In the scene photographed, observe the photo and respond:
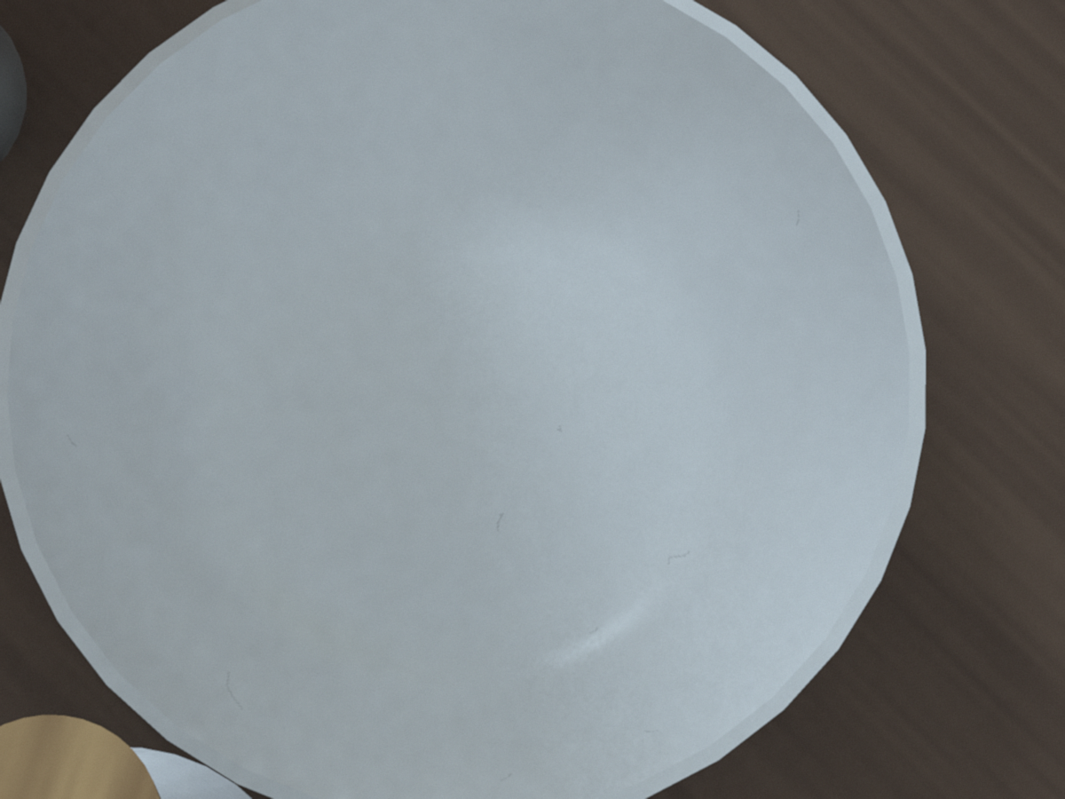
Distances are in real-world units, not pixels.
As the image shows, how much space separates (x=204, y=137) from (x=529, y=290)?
6.9 centimetres

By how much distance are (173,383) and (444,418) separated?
5.2cm

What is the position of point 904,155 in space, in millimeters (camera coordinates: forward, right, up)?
(801, 73, 48)

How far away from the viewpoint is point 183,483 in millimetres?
772

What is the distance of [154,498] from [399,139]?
86 millimetres

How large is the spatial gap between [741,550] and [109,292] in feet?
0.42

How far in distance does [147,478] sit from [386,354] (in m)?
0.05

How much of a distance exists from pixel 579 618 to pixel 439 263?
0.08 m

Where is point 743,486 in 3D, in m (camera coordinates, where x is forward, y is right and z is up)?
(0.772, 0.040, -0.016)

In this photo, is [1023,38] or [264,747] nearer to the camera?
[264,747]

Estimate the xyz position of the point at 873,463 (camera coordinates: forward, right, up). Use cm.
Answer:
(75.1, 6.3, -1.2)

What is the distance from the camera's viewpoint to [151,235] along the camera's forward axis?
77.5 centimetres

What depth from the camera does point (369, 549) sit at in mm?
774

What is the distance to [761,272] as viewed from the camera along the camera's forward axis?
2.552 ft

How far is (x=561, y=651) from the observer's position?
0.77 m

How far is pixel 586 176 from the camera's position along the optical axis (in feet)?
2.59

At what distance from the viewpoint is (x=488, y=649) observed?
0.77m

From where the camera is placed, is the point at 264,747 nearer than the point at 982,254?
Yes

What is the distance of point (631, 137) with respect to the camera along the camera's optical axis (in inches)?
30.92

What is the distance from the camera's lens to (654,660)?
759 mm
